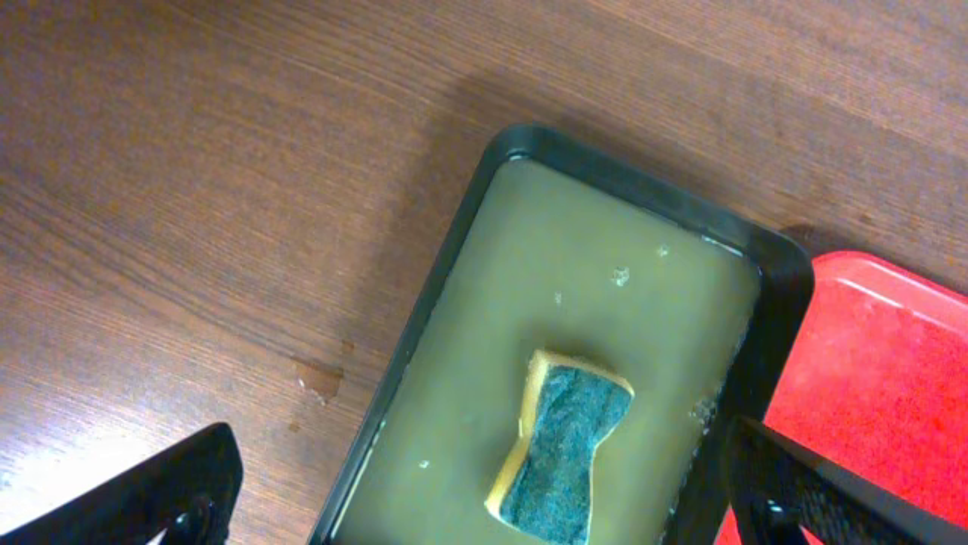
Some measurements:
From where the picture was taken, the sponge at (577, 403) is about 25.7 cm away.
Taken left-right from the claw, the sponge at (577, 403) is located 4.8 cm right.
